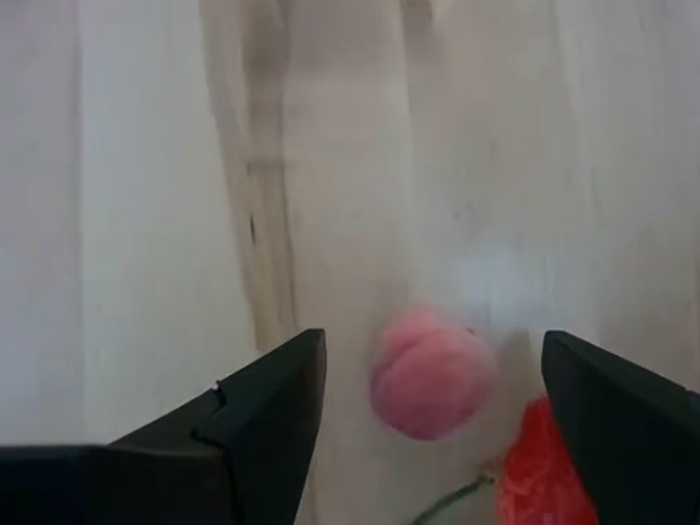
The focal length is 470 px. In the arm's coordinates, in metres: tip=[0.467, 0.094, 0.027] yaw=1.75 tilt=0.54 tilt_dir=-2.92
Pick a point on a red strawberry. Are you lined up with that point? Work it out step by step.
Red strawberry: pixel (543, 470)
Spot straight below the gripper: (437, 350)
Gap right in the image ≈ 0.023 m
Gap up in the image ≈ -0.026 m
Image right, in the arm's axes = (cos(yaw), sin(yaw)) = (cos(1.75), sin(1.75)) = (-0.178, 0.984)
Image up, in the arm's axes = (-sin(yaw), cos(yaw)) = (-0.984, -0.178)
Move = gap right × image right + gap up × image up = 0.023 × (-0.178, 0.984) + (-0.026) × (-0.984, -0.178) = (0.021, 0.027) m
New position = tip + move = (0.467, 0.094) + (0.021, 0.027) = (0.488, 0.121) m
Distance to move = √(0.021² + 0.027²) = 0.034 m
Lined up (within 0.02 m)? 0.034 ≥ 0.02, so no
